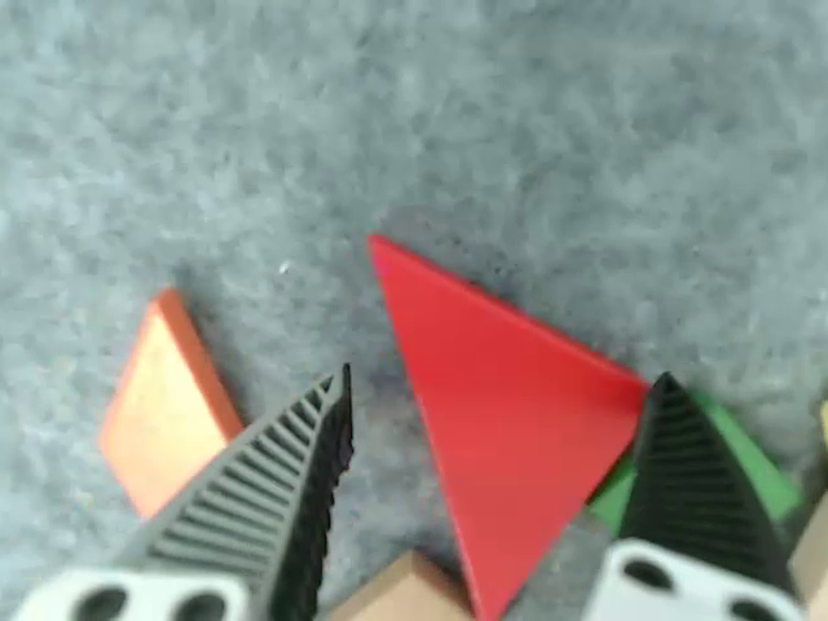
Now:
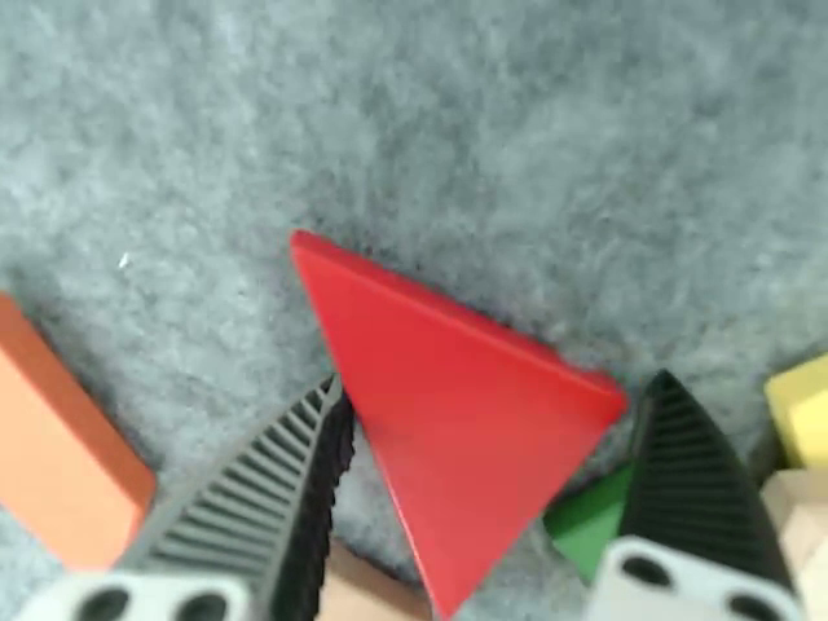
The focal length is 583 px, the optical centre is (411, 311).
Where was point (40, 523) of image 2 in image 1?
hidden
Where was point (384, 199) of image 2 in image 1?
[512, 225]
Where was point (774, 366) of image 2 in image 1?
[827, 392]
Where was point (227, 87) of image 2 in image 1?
[398, 125]
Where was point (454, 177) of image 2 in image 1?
[572, 210]
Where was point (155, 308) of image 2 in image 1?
[301, 311]
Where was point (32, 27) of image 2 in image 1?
[247, 66]
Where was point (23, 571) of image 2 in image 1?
hidden
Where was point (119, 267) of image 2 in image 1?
[278, 272]
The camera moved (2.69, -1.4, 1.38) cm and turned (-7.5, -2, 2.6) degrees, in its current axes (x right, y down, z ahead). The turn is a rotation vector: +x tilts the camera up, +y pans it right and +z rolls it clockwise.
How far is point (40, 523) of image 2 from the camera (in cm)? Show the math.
Match in image 1: hidden, so can't triangulate
Estimated depth ≈ 11.3 cm
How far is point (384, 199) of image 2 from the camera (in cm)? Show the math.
Match in image 1: (512, 225)
Lens distortion: small
Without the rotation = (512, 225) rotated by (7.5, 2, -2.6) degrees = (530, 139)
Disparity in x = 530 - 384 = 146 px
Pixels from centre = 530 - 411 = 119 px
Depth = (focal length · move right - pixels from centre · move ahead) / disparity = (583 · 2.69 - 119 · 1.38) / 146 = (1568.27 - 164.22) / 146 = 1404.05 / 146 = 9.6 cm
